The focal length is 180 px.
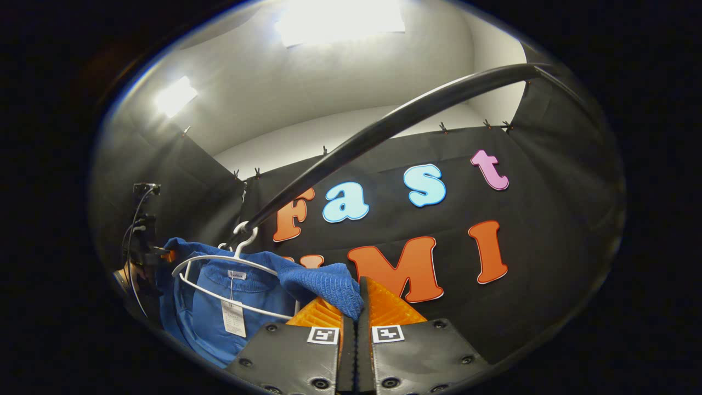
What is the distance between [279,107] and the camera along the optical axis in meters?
1.78

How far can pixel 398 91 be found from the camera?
5.503ft

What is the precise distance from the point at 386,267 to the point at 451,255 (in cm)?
25.8

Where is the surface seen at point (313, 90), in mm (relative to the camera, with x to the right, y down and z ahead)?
(-454, -1462, 1621)

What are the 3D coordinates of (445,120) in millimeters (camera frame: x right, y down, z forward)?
(1010, -1001, 1520)

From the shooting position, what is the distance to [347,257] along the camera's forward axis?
68.3 cm

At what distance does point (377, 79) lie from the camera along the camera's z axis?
1515 millimetres

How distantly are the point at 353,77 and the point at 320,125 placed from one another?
0.78 metres

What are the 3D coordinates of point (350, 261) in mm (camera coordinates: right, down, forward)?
(-7, 272, 670)

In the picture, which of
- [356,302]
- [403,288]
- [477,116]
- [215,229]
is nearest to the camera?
[356,302]

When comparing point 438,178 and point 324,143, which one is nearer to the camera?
point 438,178

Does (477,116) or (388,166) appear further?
(477,116)

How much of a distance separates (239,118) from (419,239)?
2.59 metres

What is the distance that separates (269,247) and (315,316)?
2.812 ft

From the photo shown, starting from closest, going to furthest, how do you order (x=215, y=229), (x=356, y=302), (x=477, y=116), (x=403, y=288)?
1. (x=356, y=302)
2. (x=403, y=288)
3. (x=215, y=229)
4. (x=477, y=116)

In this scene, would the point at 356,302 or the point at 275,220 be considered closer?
the point at 356,302

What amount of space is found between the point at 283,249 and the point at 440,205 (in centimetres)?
75.6

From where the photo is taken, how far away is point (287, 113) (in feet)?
6.23

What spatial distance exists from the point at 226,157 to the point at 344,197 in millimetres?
2436

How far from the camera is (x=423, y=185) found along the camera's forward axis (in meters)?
0.74

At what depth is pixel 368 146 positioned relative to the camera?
14.7 cm

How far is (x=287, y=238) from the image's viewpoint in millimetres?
805

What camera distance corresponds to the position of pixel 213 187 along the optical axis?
83.5 centimetres
